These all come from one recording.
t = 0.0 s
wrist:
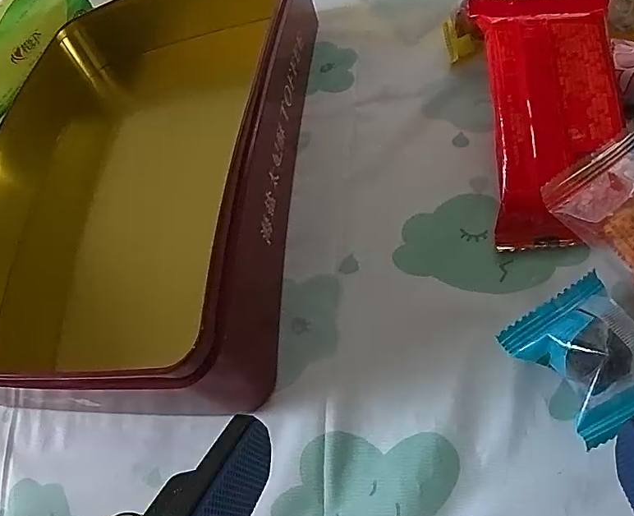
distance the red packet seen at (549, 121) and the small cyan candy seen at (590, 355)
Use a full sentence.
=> The red packet seen at (549, 121) and the small cyan candy seen at (590, 355) are 9.3 centimeters apart.
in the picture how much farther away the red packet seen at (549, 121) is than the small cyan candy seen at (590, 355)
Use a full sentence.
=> Relative to the camera, the red packet seen at (549, 121) is deeper than the small cyan candy seen at (590, 355) by 4.4 centimeters.
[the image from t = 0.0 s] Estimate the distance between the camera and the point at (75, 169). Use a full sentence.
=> The depth of the point at (75, 169) is 28.0 centimeters.
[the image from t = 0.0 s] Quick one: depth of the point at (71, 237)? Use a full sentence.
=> In camera coordinates, the point at (71, 237) has a depth of 25.2 centimeters.
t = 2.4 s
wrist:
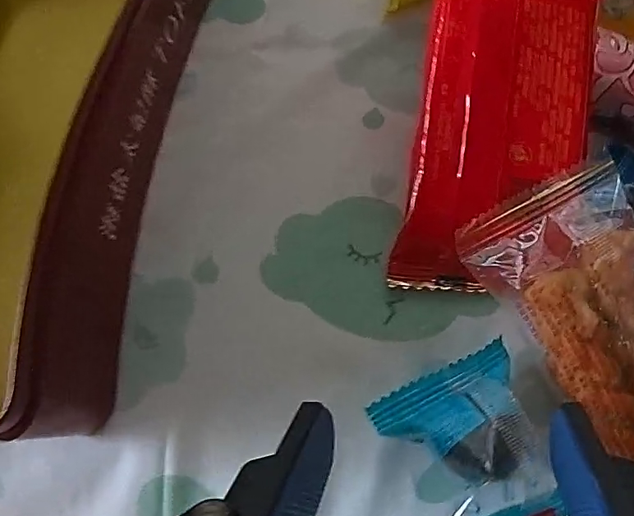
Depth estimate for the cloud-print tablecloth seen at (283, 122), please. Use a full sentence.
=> The cloud-print tablecloth seen at (283, 122) has a depth from the camera of 17.0 centimeters.
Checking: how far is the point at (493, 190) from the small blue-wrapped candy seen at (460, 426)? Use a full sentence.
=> The small blue-wrapped candy seen at (460, 426) lies at a distance from the point at (493, 190) of about 6.7 centimeters.
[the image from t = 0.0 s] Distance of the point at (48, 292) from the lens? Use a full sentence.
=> Relative to the camera, the point at (48, 292) sits at a depth of 23.9 centimeters.
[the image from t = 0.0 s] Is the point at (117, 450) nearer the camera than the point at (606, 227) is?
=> no
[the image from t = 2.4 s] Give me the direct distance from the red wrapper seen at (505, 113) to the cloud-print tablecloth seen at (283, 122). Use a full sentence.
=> As the crow flies, the red wrapper seen at (505, 113) to the cloud-print tablecloth seen at (283, 122) is 7.4 centimeters.
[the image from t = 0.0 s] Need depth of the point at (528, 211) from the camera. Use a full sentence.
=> The point at (528, 211) lies at roughly 17.4 centimeters from the camera.
